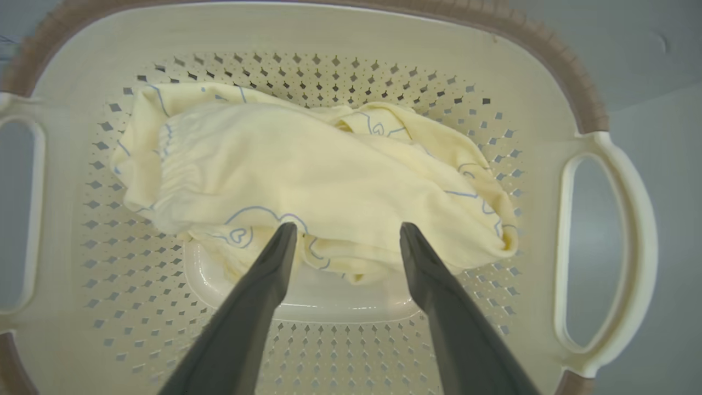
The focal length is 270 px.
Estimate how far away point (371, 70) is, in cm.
16.2
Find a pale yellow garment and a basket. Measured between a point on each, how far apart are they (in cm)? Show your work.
Pale yellow garment: at (237, 162), depth ~ 15.0 cm
Basket: at (452, 58), depth ~ 14.7 cm
Difference across the image ~ 13.2 cm
Depth difference = 15.0 - 14.7 = 0.3 cm
Distance = sqrt(difference across the image**2 + depth difference**2) = sqrt(13.2**2 + 0.3**2) = 13.2 cm
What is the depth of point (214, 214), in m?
0.151
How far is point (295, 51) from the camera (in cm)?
15.2
